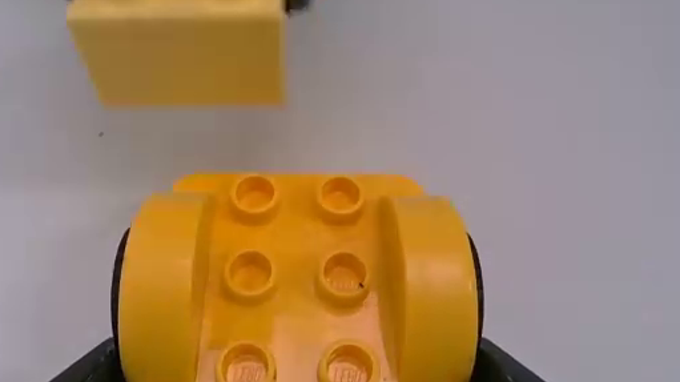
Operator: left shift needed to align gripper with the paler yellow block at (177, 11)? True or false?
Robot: true
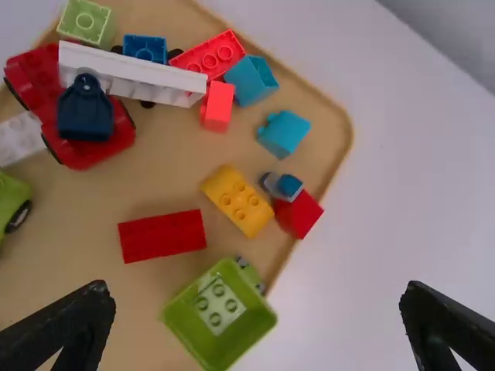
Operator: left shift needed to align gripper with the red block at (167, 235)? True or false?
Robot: true
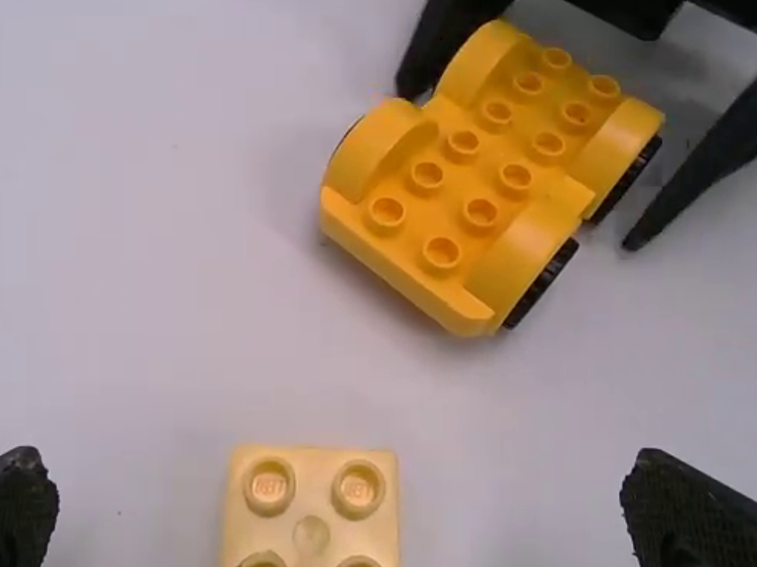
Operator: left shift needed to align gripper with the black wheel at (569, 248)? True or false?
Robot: false
